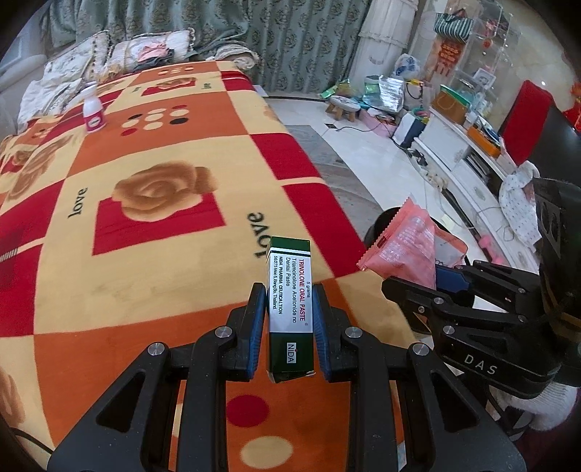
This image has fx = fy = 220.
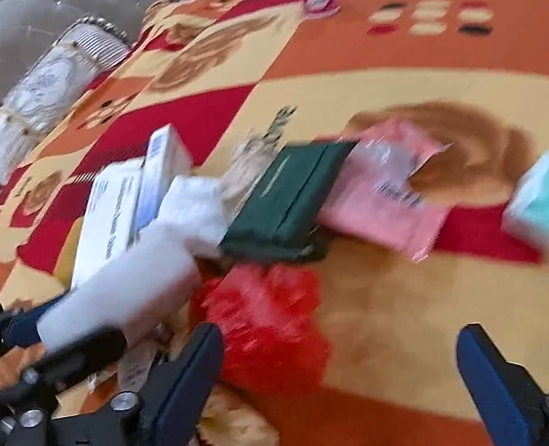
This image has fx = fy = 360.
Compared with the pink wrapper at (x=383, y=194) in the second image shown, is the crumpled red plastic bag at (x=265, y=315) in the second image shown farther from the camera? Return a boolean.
False
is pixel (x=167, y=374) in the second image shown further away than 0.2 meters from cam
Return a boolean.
False
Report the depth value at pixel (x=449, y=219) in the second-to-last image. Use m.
1.14
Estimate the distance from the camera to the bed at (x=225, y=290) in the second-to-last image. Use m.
0.18
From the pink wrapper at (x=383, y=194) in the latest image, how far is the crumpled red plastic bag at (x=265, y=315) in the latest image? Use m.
0.10
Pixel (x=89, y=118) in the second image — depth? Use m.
0.71
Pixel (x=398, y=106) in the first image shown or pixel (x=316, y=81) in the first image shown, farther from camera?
pixel (x=316, y=81) in the first image shown
